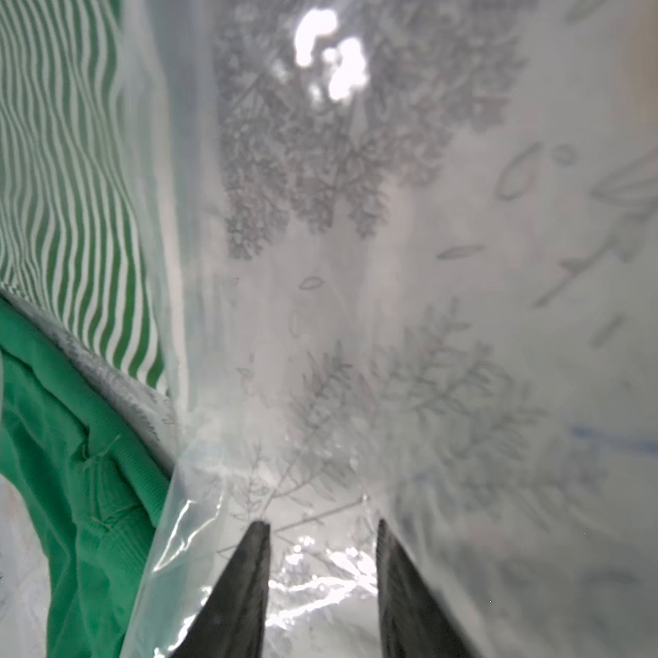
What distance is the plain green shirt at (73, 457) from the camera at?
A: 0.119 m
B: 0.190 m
B
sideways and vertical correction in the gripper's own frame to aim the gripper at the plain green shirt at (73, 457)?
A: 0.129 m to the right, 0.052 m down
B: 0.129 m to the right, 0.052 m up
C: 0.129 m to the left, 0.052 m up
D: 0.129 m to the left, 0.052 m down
D
